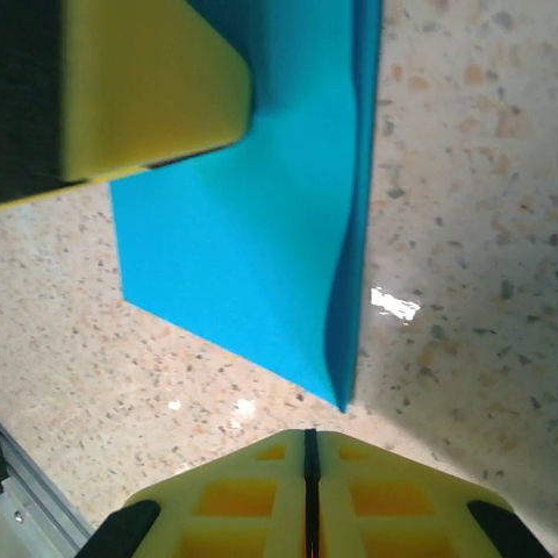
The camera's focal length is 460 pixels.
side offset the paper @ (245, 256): left by 1.6 cm
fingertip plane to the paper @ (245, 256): 3.7 cm
